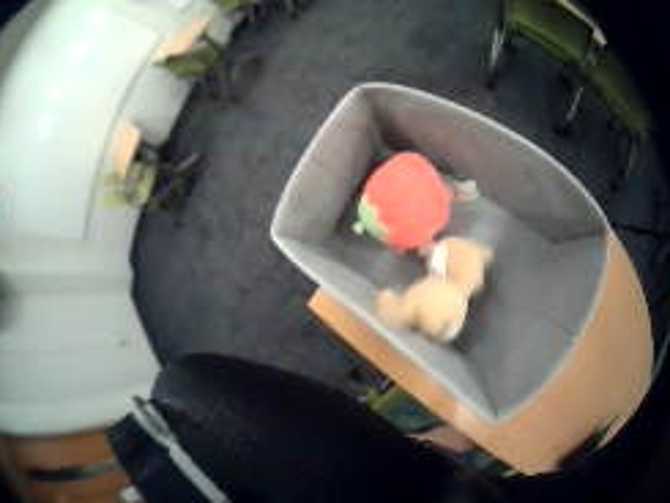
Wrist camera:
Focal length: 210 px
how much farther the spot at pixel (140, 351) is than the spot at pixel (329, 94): 57 cm
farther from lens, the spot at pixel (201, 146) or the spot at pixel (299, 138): the spot at pixel (201, 146)
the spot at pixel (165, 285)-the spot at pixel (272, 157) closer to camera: the spot at pixel (272, 157)
